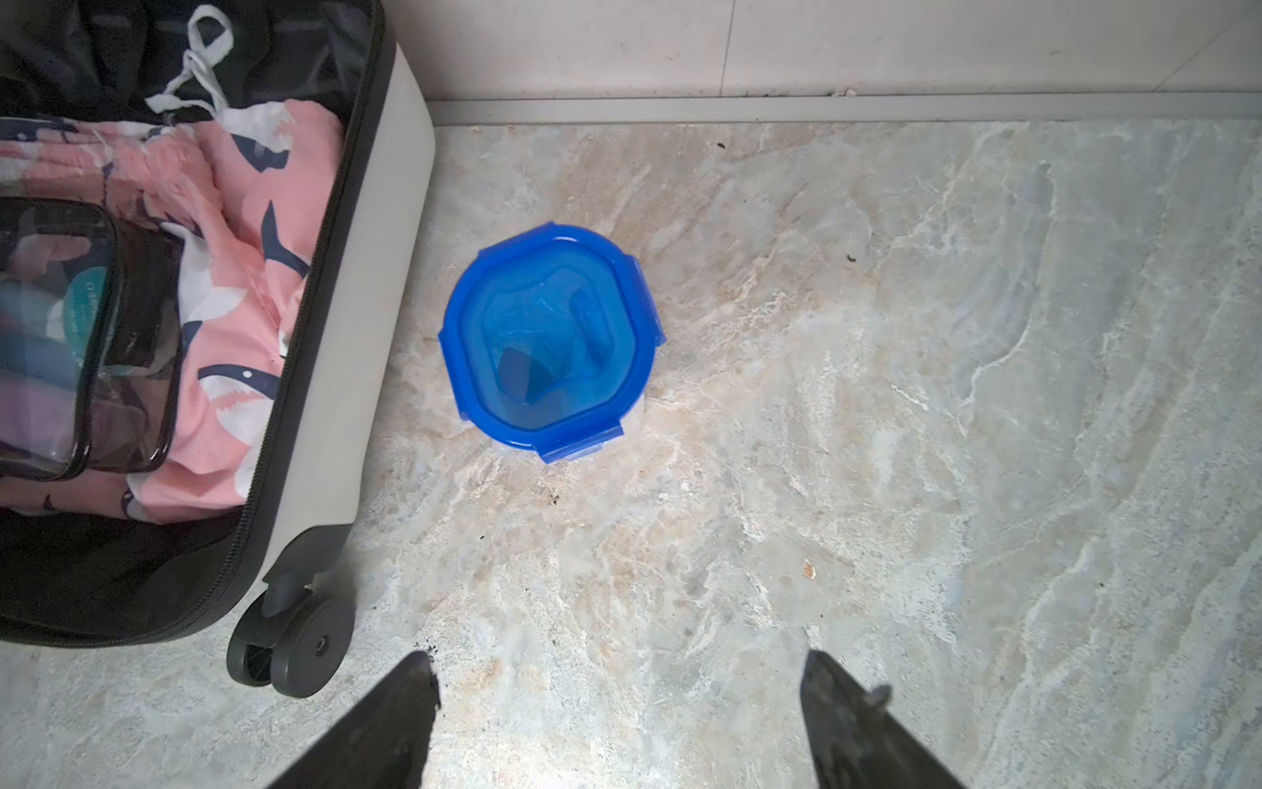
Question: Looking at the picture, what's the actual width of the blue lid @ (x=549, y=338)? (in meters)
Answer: 0.086 m

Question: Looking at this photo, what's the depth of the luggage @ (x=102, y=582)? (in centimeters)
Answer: 24.3 cm

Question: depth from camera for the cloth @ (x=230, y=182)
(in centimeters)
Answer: 29.1 cm

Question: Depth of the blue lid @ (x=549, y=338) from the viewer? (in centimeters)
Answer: 18.9 cm

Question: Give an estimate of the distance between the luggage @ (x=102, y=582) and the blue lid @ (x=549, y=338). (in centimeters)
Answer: 28.3 cm

